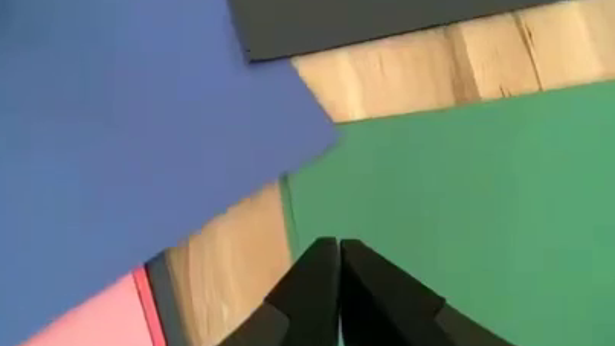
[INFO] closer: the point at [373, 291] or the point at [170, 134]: point at [373, 291]
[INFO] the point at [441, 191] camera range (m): 0.30
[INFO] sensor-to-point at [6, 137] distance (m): 0.27
